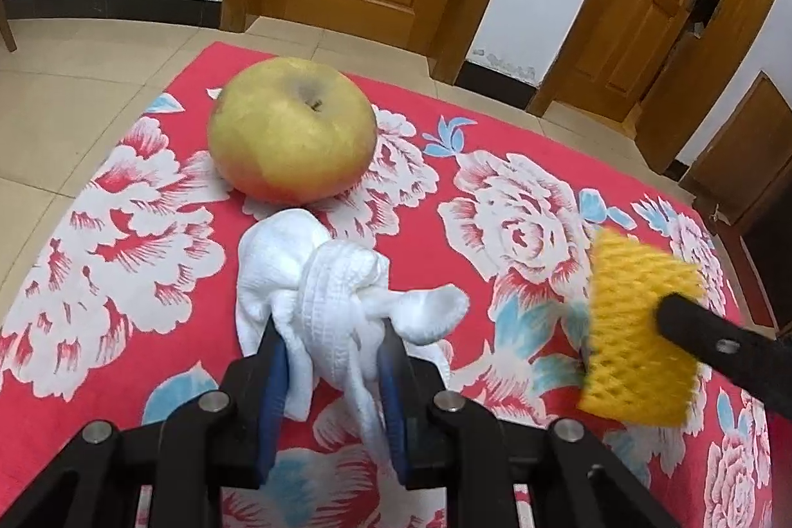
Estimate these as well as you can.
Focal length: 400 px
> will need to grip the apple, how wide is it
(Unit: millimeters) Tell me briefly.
The real width of the apple is roughly 72 mm.
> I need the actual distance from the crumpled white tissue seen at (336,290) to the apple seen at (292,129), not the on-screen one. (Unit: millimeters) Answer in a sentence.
A straight line from the crumpled white tissue to the apple would be 74 mm long.
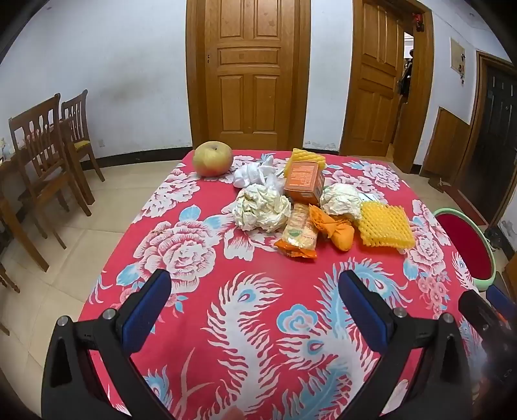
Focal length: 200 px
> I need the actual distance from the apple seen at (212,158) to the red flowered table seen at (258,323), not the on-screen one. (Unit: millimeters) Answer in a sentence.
A straight line from the apple to the red flowered table would be 269 mm long.
